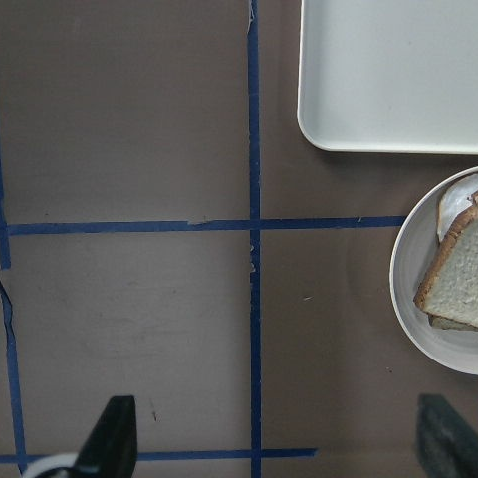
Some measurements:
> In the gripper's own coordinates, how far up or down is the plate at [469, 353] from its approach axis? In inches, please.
3.4 inches down
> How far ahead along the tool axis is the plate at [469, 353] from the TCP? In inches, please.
11.4 inches
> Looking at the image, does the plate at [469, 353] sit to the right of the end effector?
Yes
